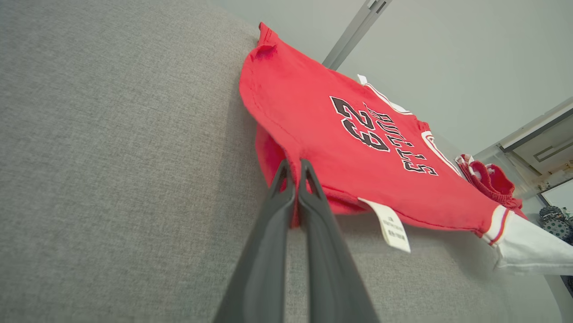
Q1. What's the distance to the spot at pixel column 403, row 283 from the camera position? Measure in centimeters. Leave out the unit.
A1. 19.5

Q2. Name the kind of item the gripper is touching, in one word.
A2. Jersey

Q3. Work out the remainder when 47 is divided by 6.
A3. The remainder is 5.

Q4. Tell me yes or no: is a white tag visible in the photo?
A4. Yes, it is visible.

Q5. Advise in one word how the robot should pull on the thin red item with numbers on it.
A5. Gently

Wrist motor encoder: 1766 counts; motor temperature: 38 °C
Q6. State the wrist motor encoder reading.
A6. 1766 counts

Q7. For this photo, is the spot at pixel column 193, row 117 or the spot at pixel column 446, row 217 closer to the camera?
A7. spot at pixel column 193, row 117

